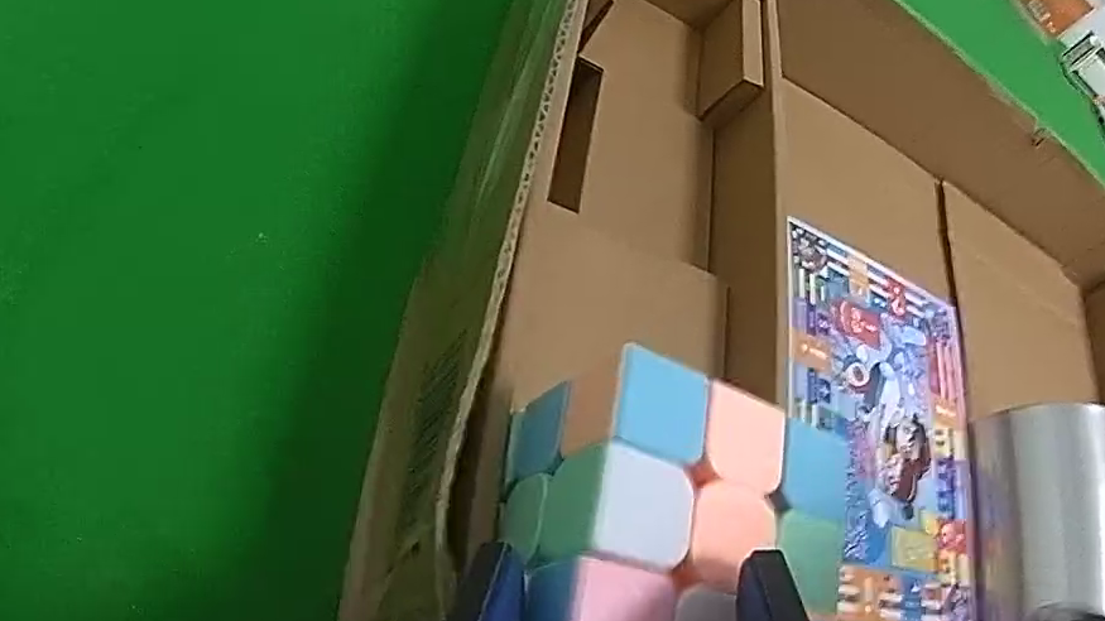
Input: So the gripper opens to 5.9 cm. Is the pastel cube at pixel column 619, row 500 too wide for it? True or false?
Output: false
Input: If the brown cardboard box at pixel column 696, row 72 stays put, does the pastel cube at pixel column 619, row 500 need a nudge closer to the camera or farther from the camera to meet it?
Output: farther
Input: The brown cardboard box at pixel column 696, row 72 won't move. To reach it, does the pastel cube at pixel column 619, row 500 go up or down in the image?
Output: up
